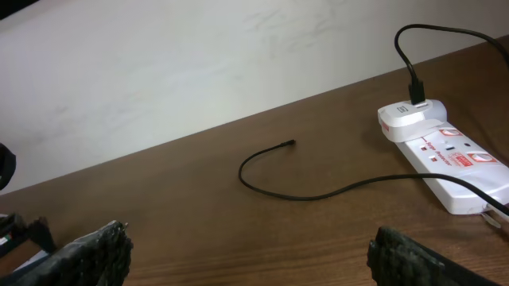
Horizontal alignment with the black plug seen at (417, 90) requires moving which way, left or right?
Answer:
Going by the photo, right.
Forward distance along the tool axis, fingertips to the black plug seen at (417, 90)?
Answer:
Approximately 24.3 centimeters.
